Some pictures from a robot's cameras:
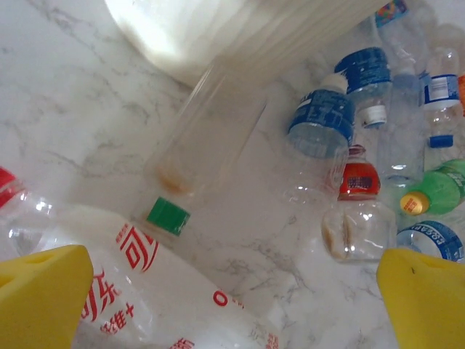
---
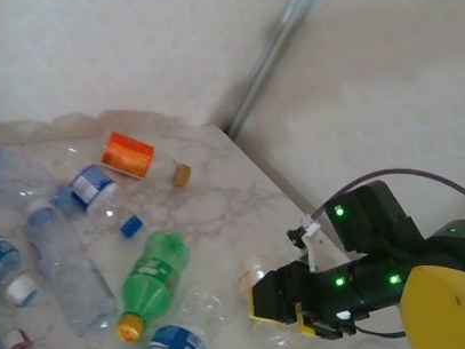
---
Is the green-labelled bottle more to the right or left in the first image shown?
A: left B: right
B

